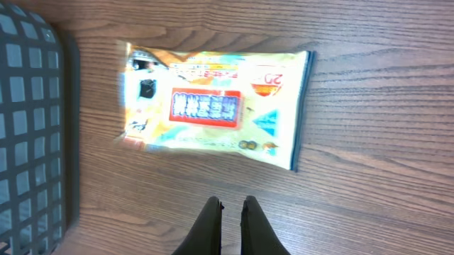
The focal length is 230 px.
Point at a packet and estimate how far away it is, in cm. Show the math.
Pixel: (215, 101)
Opposite edges: (205, 149), (218, 53)
Span in the image = √((218 - 205)² + (149 - 53)²) = 97 px
Actual span ≈ 12.0 cm
Distance = focal length × actual span / span in the image = 230 × 12.0 / 97 = 28.5 cm
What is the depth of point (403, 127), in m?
0.252
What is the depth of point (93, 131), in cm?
34.9
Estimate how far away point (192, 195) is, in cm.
33.0
